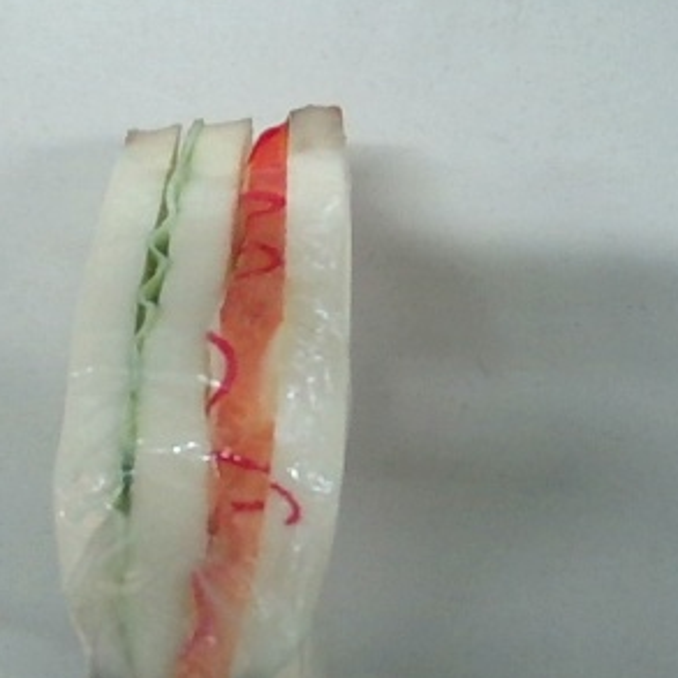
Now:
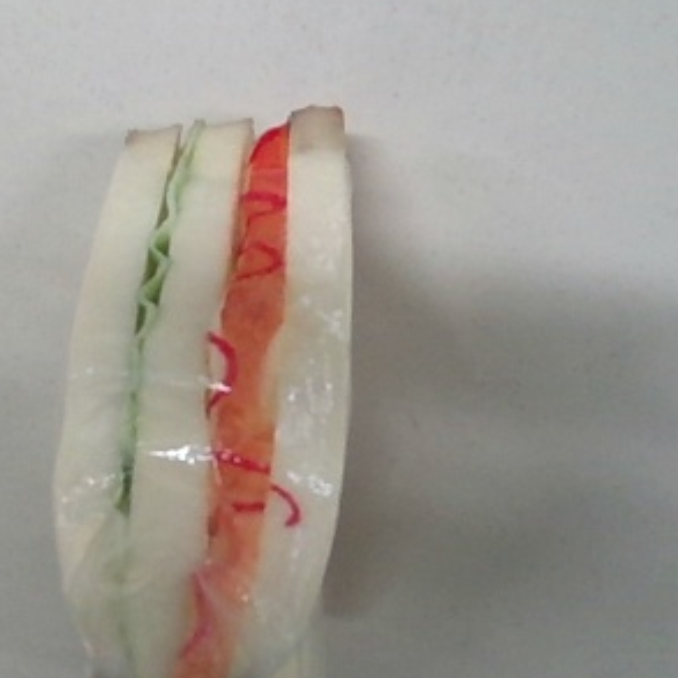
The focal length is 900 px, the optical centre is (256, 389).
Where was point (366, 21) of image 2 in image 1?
[414, 2]
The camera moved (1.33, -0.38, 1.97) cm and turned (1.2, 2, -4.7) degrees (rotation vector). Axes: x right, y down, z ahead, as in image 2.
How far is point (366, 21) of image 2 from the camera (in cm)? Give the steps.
In image 1: (414, 2)
Lens distortion: small
Corrected for the turn = (414, 2) rotated by (-1.2, -2, 4.7) degrees = (411, 39)
Parallax in x = 411 − 366 = 45 px
Pixels from centre = 411 − 256 = 155 px
Depth = (focal length × move right − pixels from centre × move ahead) ÷ parallax = (900 × 1.33 − 155 × 1.97) ÷ 45 = (1197 − 305.35) ÷ 45 = 891.65 ÷ 45 = 19.8 cm
